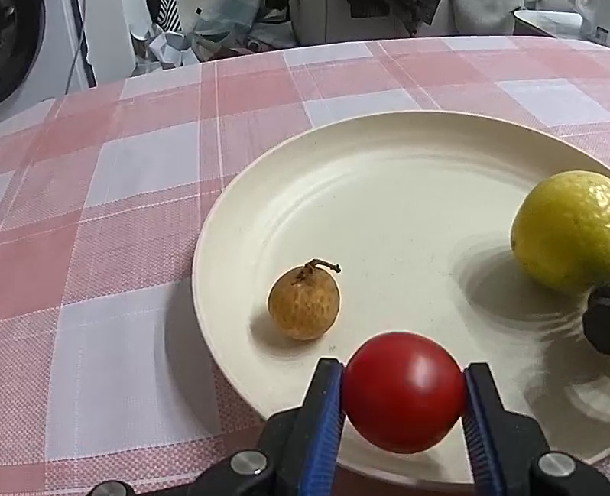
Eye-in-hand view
camera to the longan at <303, 302> distance pls
(in inches)
7
camera to the tomato at <403, 401> distance pls
(in inches)
4
Which of the point at <169, 59> and the point at <426, 413> is the camera farther from?
point at <169, 59>
The point at <67, 223> is how far from the camera? (in inches)
11
How far is the point at <488, 202> from me, looking through this camera? (in inches)
10
